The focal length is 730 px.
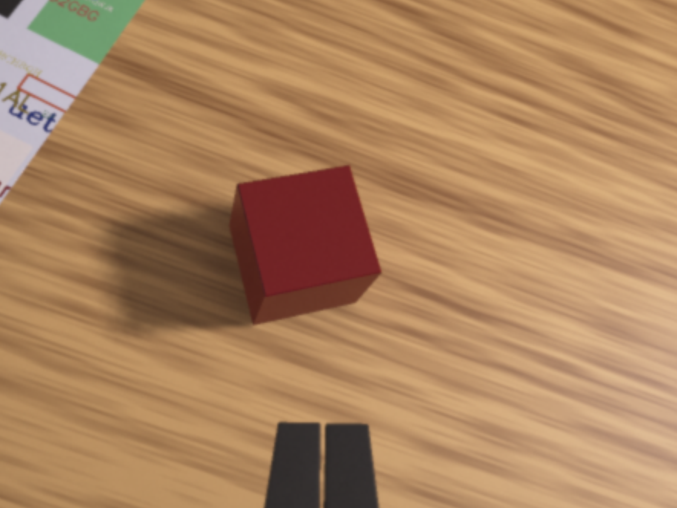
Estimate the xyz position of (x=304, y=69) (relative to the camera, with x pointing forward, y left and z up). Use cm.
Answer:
(23.7, 1.1, 6.0)

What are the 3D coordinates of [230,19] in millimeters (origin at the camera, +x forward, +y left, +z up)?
(238, 35, 77)

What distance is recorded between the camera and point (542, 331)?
22.4 centimetres

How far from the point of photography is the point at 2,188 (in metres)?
0.204

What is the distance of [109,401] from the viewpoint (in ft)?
0.630

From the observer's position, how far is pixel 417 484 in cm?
20.2

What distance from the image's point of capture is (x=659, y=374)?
8.96 inches

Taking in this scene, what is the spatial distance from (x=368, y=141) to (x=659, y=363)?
114 mm

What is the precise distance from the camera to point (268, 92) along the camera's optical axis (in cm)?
23.2

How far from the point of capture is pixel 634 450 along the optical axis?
21.8cm

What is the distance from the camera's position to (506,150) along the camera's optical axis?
0.797 feet

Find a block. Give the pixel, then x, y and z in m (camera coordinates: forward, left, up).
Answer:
[302,244], at (0.184, 0.009, 0.003)

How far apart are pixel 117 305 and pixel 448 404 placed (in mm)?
97

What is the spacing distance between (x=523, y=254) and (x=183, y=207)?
10.6 centimetres
